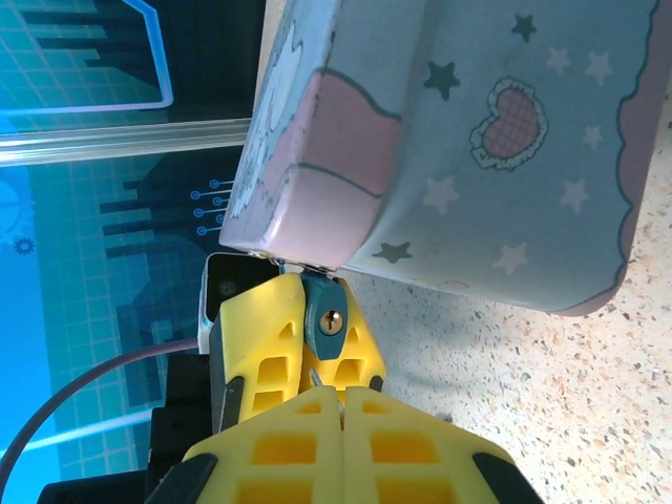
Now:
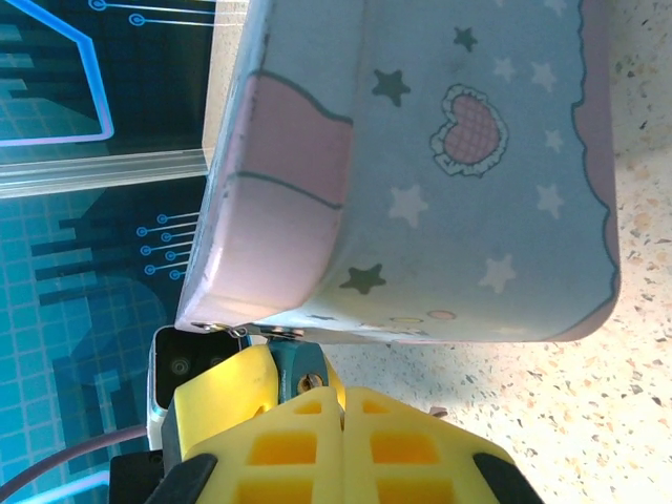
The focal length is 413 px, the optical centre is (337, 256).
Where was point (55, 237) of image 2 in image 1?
[119, 197]
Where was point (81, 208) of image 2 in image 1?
[142, 171]
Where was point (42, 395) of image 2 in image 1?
[107, 336]
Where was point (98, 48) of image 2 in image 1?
[161, 19]
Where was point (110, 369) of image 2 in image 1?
[165, 318]
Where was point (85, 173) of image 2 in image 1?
[147, 139]
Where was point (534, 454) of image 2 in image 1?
[528, 377]
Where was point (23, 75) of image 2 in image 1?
[97, 45]
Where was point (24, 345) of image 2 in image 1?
[93, 292]
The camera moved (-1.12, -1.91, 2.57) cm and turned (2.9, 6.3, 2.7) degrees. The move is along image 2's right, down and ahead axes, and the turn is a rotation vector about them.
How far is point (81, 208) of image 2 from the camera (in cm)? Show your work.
Same point in image 1: (142, 171)
Lens distortion: small
Corrected for the turn = (142, 171) rotated by (-2.9, -6.3, -2.7) degrees = (82, 199)
Disparity in y = 199 - 208 = -9 px, too small to triangulate
Depth ≈ 71.9 cm
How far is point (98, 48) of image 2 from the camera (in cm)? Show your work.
Same point in image 1: (161, 19)
Lens distortion: small
Corrected for the turn = (161, 19) rotated by (-2.9, -6.3, -2.7) degrees = (99, 44)
Disparity in y = 44 - 48 = -4 px, too small to triangulate
Depth ≈ 51.3 cm
